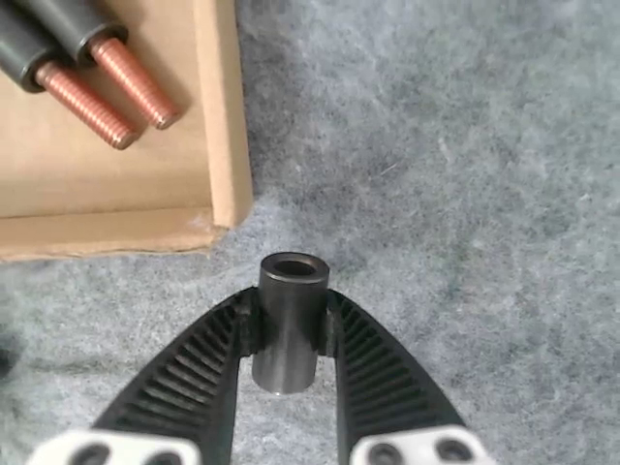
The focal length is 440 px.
* **nearer to lens (the black sleeve at pixel (291, 315) / point (192, 448)):** point (192, 448)
* **nearer to lens (point (570, 360) / the cardboard box at pixel (223, 116)):** the cardboard box at pixel (223, 116)
* **nearer to lens (point (140, 234) / point (291, 54)):** point (140, 234)
* **range to point (195, 42):** 14.0 cm
* **point-to-point distance point (600, 21)–point (195, 42):** 12.6 cm
